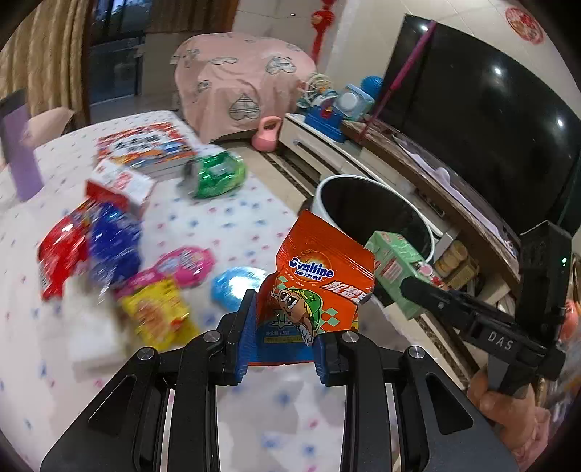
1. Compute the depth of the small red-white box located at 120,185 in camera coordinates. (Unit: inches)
It's 8.4 inches away.
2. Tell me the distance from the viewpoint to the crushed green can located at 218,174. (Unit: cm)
The depth is 28.5 centimetres.
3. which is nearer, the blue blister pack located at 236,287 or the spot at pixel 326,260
Pretty sure it's the spot at pixel 326,260.
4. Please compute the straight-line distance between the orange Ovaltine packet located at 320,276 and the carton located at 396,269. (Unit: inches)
Close to 3.2 inches.
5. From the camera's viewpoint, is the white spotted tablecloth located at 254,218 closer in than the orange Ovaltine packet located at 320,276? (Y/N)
N
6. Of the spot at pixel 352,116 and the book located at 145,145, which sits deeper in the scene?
The spot at pixel 352,116 is more distant.
